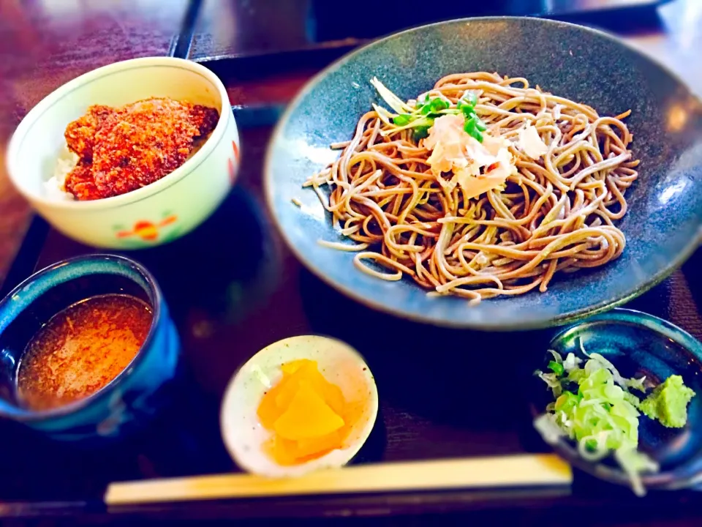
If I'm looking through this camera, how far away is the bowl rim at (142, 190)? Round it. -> In camera coordinates, the bowl rim at (142, 190) has a depth of 39 centimeters.
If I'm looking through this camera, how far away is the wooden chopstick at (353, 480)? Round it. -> In camera coordinates, the wooden chopstick at (353, 480) has a depth of 34 centimeters.
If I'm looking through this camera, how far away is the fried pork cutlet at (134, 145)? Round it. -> In camera coordinates, the fried pork cutlet at (134, 145) has a depth of 41 centimeters.
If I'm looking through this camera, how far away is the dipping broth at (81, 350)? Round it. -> In camera coordinates, the dipping broth at (81, 350) has a depth of 39 centimeters.
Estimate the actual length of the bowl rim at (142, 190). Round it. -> Measured end to end, the bowl rim at (142, 190) is approximately 12 centimeters.
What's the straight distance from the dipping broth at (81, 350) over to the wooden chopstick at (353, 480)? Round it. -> The straight-line distance between the dipping broth at (81, 350) and the wooden chopstick at (353, 480) is 15 centimeters.
